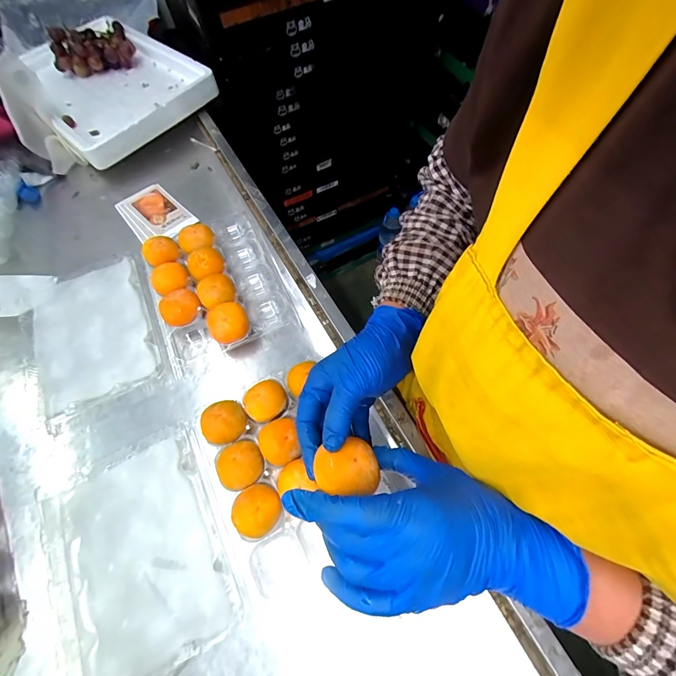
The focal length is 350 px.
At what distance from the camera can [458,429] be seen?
0.699ft

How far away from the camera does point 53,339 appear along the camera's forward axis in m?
0.48

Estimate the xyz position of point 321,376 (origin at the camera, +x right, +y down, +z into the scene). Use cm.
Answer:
(-1.4, 3.4, 30.1)

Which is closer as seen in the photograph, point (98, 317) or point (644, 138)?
point (644, 138)

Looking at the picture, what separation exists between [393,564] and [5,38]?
103.6 centimetres

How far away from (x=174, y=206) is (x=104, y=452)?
38.9 centimetres

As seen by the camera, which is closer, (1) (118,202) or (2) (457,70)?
(1) (118,202)

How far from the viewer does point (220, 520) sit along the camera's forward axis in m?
0.36

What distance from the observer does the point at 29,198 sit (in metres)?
0.59

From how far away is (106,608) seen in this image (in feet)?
1.14

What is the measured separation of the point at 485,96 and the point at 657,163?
0.11 metres

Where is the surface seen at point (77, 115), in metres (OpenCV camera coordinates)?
(-0.452, -0.385, 0.604)

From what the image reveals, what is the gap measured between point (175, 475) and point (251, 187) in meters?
0.44

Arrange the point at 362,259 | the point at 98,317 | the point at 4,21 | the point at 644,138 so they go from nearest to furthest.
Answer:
the point at 644,138
the point at 98,317
the point at 4,21
the point at 362,259

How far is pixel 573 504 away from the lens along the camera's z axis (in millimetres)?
181

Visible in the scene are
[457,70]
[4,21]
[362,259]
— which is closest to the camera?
[4,21]

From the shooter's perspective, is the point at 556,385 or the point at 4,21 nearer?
the point at 556,385

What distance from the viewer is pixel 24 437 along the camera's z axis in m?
0.43

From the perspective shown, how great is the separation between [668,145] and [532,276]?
6.0 centimetres

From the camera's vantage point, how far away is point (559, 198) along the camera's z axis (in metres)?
0.15

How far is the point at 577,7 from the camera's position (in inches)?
5.60

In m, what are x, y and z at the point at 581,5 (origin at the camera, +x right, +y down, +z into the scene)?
(0.098, -0.134, 0.141)
